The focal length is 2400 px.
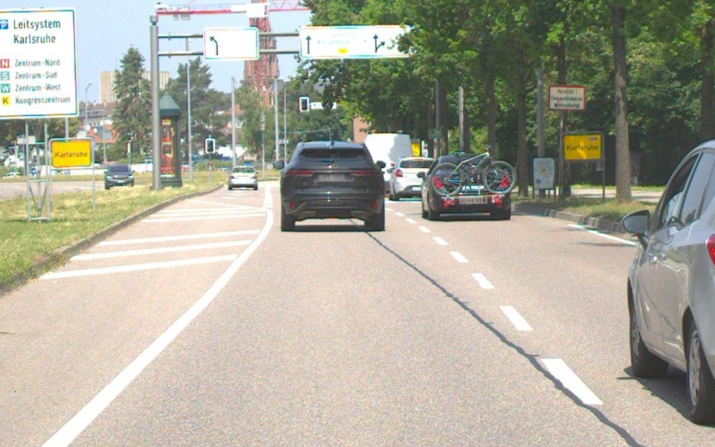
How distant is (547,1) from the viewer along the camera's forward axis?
6212 centimetres

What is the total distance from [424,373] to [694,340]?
108 inches

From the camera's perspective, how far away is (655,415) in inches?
537

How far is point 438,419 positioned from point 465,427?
514 mm

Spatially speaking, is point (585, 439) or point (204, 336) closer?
point (585, 439)

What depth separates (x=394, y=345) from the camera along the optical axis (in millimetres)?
18256

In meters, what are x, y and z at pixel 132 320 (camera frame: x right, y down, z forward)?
(-1.94, 0.83, 20.75)

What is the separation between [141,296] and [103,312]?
226 centimetres

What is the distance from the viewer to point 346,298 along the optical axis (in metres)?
23.8

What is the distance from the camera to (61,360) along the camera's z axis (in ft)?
55.5

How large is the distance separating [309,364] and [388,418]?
3.19 m

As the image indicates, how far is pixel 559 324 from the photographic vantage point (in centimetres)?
2020

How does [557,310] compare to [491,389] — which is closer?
[491,389]

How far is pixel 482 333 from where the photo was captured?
19.4 m

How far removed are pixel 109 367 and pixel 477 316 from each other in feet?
18.0

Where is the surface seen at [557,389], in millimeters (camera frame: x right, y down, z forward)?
(1248, 1028, 14986)

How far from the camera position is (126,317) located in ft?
68.5

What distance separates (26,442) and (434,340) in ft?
22.0

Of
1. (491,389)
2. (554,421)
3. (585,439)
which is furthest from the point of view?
(491,389)

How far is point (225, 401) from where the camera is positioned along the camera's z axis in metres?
14.3

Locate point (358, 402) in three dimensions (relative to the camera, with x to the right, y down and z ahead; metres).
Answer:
(0.01, 1.06, 14.31)

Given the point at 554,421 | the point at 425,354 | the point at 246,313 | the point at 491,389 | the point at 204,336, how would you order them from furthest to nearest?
1. the point at 246,313
2. the point at 204,336
3. the point at 425,354
4. the point at 491,389
5. the point at 554,421

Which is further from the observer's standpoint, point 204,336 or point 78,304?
point 78,304
